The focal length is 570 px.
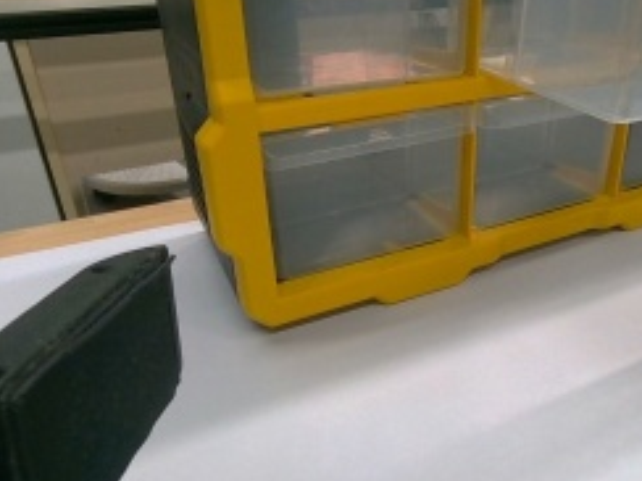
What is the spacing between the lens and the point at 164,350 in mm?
90

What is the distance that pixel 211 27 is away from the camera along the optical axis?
232 mm

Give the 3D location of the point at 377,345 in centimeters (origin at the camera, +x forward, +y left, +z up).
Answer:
(28.9, -2.9, -5.3)

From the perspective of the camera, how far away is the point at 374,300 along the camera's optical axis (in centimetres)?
32.4

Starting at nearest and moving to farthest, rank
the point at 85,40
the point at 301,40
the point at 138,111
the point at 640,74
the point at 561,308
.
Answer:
1. the point at 640,74
2. the point at 301,40
3. the point at 561,308
4. the point at 85,40
5. the point at 138,111

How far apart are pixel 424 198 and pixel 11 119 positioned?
1.189 meters

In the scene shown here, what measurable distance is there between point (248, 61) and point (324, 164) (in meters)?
0.062

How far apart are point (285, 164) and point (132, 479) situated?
14.3 centimetres

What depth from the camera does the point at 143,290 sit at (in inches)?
3.33

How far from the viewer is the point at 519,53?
10.12 inches

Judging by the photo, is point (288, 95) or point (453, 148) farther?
point (453, 148)

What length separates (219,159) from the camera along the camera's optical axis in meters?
0.249

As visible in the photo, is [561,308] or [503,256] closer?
[561,308]

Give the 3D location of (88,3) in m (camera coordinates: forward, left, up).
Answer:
(1.222, 0.475, 0.490)

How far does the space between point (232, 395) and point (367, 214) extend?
0.113 meters

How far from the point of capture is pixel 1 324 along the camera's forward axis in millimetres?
331

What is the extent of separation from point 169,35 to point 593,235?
29.8cm

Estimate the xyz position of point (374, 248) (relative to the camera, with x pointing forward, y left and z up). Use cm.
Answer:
(31.5, -3.1, -0.4)

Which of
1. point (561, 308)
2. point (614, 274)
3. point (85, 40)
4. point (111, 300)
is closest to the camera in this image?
point (111, 300)

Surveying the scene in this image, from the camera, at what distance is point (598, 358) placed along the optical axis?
10.42 inches

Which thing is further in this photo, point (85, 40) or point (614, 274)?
point (85, 40)

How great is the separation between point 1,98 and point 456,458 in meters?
1.284

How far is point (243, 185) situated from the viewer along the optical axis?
0.847 ft
